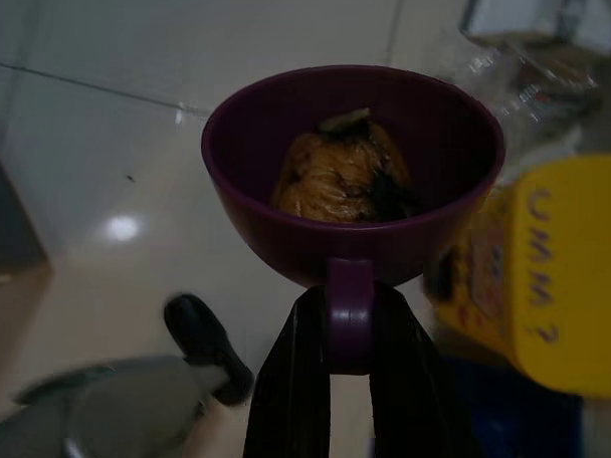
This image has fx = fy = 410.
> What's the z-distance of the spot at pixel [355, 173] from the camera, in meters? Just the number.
0.143
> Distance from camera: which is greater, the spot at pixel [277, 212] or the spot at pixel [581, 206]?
spot at pixel [581, 206]
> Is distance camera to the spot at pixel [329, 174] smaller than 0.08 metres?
No.
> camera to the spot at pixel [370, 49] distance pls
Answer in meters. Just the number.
0.632
